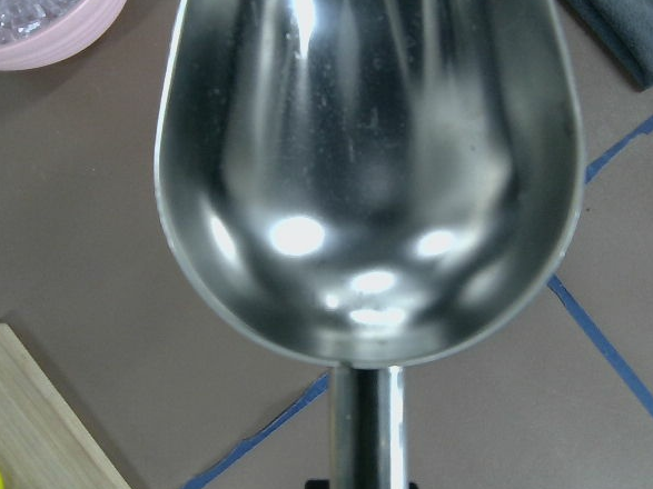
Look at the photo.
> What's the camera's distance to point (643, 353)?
Around 15.5in.
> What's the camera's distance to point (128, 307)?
Around 15.0in.
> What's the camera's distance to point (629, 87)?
Around 15.9in.
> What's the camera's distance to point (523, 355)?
Around 15.4in.
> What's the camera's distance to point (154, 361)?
Around 14.9in.
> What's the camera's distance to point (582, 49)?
Around 15.9in.
